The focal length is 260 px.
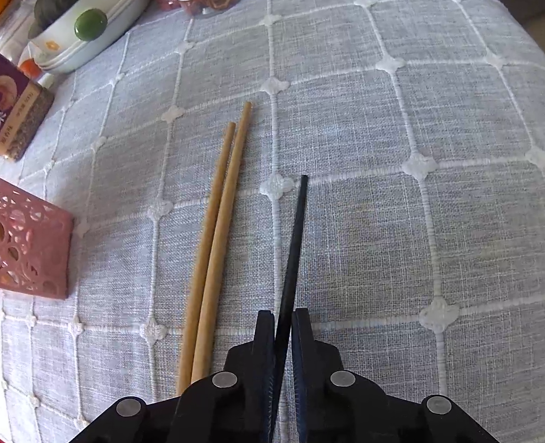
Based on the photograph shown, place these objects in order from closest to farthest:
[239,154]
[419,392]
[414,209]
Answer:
[419,392] < [414,209] < [239,154]

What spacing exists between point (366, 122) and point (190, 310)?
133mm

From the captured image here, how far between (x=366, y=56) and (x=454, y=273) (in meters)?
0.136

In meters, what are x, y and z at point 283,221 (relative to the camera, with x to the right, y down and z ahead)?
(0.006, 0.000, 0.149)

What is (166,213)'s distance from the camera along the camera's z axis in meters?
0.172

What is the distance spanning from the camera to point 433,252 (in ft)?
0.401

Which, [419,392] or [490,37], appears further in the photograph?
[490,37]

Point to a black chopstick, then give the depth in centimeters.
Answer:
(296, 242), 13.6 centimeters

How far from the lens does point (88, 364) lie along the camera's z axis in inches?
6.31

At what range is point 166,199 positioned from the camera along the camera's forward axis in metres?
0.176

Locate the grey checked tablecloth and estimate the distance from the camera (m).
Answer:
(448, 163), 0.131 m

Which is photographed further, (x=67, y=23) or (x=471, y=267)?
(x=67, y=23)

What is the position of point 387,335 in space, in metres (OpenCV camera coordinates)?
(0.049, 0.049, 0.118)

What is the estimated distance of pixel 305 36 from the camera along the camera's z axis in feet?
0.598

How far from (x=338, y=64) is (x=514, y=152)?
11.4 cm

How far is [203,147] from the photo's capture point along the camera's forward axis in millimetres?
179

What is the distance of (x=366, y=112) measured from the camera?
0.153 m

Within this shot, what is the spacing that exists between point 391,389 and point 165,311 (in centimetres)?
12.0

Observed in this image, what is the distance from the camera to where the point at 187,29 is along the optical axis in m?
0.226
